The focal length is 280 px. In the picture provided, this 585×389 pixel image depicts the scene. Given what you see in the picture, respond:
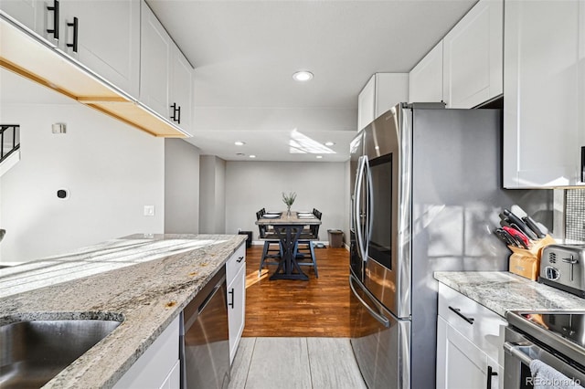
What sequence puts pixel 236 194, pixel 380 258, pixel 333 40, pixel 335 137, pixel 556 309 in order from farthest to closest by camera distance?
pixel 236 194 → pixel 335 137 → pixel 333 40 → pixel 380 258 → pixel 556 309

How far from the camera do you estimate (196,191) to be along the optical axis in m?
4.85

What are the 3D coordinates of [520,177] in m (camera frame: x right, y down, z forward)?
(1.05, -0.08, 1.31)

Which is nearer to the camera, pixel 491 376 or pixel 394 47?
pixel 491 376

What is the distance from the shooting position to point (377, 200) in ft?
5.47

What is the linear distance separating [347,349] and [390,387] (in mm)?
881

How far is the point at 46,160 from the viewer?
3.13 metres

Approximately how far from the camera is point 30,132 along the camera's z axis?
10.2 feet

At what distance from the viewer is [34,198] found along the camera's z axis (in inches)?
123

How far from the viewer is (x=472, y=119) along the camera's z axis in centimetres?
144

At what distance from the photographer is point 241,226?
7230 mm

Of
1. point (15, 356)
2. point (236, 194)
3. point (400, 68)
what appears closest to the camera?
point (15, 356)

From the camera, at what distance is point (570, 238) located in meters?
1.43

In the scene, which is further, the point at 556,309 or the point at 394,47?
the point at 394,47

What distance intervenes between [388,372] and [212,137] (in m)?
3.54

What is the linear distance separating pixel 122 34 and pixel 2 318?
129cm

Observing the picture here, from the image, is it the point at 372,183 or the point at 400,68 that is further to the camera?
the point at 400,68

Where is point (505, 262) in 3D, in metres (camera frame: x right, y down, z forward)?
(1.10, 0.35, 1.46)

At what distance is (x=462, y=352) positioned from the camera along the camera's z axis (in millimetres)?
1226

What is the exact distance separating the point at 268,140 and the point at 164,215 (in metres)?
1.82

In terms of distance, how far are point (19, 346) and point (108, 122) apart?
9.60 feet

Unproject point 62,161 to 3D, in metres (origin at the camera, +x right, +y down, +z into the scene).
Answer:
(-2.54, -0.37, 3.14)

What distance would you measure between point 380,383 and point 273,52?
2.34 metres
